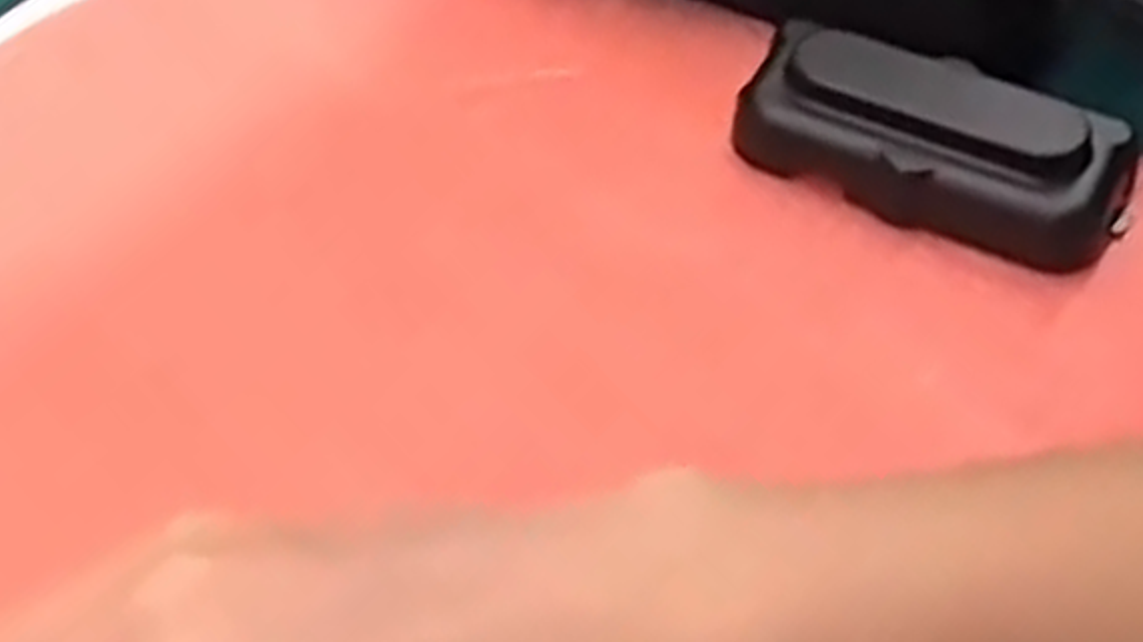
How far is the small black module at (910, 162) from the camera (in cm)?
43.2
